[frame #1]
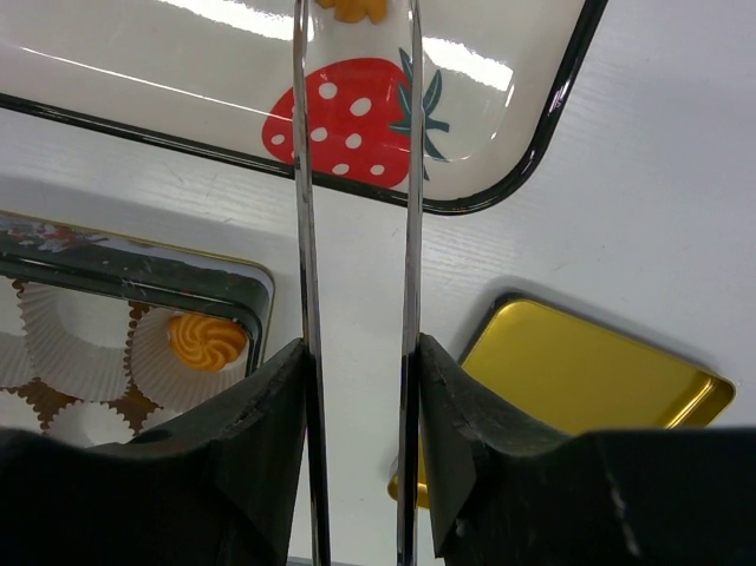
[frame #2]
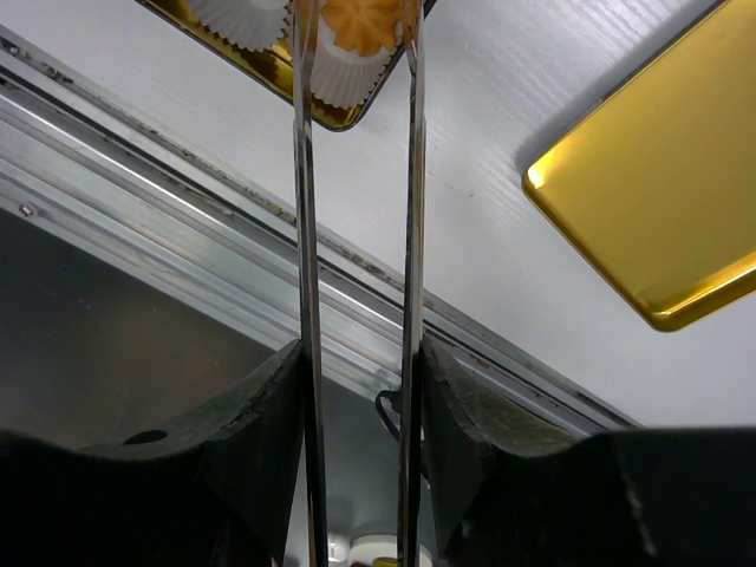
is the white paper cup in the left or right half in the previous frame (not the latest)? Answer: left
